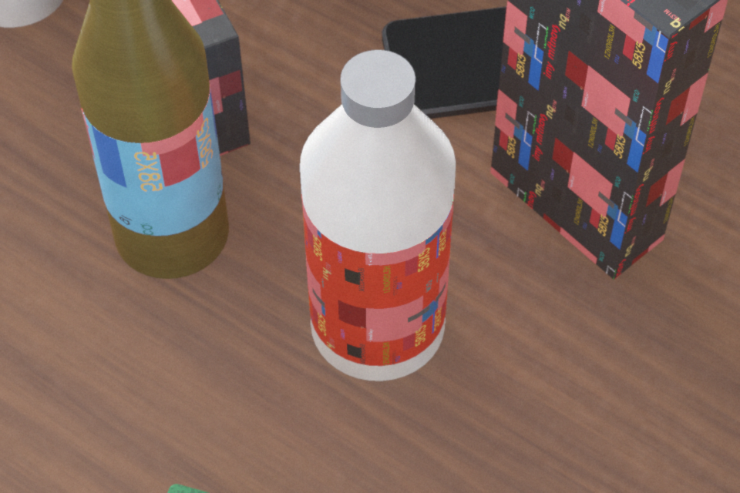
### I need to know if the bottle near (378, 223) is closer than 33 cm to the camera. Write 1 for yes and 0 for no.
0

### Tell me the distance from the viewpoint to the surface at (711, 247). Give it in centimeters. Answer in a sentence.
The distance between the lens and the surface at (711, 247) is 83.2 cm.

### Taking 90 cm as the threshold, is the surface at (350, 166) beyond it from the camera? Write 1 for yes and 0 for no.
0

